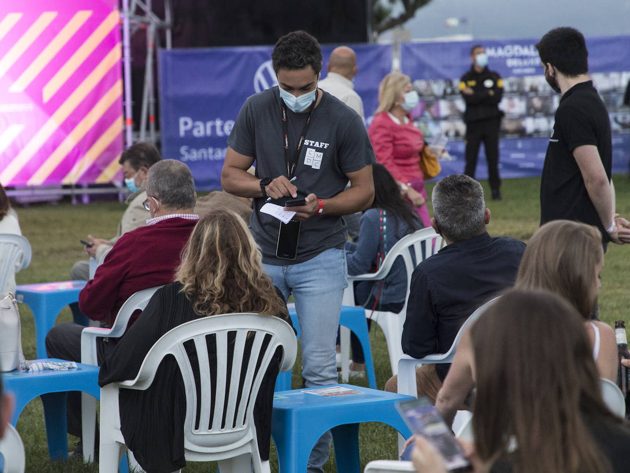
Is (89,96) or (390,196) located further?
(89,96)

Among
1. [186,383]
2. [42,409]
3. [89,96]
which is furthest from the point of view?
[89,96]

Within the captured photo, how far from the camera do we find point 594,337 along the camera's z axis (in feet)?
14.5

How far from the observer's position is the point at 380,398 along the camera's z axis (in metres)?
5.84

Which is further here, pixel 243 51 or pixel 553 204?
pixel 243 51

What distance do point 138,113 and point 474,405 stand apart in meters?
25.1

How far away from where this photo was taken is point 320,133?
6766 mm

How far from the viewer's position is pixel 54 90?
2377 centimetres

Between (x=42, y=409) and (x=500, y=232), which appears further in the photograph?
(x=500, y=232)

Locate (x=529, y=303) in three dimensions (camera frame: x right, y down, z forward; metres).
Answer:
(0.38, 0.12, 2.95)

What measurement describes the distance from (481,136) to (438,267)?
17.3 m

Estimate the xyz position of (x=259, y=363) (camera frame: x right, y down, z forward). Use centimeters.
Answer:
(-19, 43, 564)

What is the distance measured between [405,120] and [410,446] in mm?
8040

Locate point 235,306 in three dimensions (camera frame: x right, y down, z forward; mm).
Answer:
(-268, 236, 5663)

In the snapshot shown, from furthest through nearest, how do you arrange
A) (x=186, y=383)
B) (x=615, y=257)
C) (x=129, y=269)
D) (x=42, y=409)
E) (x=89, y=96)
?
1. (x=89, y=96)
2. (x=615, y=257)
3. (x=42, y=409)
4. (x=129, y=269)
5. (x=186, y=383)

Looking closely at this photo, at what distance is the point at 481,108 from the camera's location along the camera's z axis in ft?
75.3

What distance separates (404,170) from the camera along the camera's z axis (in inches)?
488

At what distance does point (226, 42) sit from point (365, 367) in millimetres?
17035

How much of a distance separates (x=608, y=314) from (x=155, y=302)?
7245 mm

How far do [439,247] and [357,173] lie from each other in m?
2.67

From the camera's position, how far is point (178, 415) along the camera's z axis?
216 inches

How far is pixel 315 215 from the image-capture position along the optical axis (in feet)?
22.0

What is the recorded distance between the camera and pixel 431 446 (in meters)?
2.89
